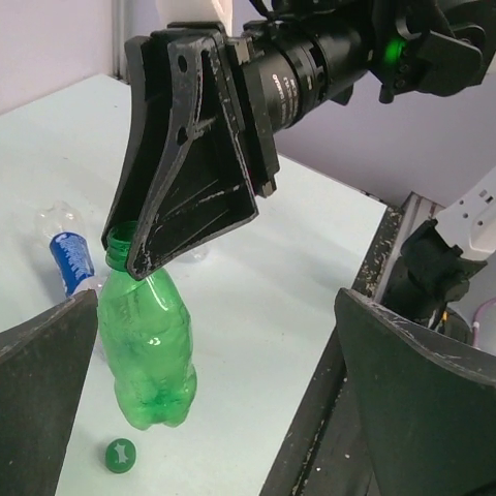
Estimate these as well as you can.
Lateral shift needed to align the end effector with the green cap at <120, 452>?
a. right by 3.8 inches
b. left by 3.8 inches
b.
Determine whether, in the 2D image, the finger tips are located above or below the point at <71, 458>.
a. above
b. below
a.
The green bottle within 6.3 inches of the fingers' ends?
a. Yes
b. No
a.
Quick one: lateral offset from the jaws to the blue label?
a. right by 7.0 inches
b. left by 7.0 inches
b.
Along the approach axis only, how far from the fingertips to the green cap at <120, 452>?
0.7 inches
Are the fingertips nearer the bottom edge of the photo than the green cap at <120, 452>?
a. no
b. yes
a.
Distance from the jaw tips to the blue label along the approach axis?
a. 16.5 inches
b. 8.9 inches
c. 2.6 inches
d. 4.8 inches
b.
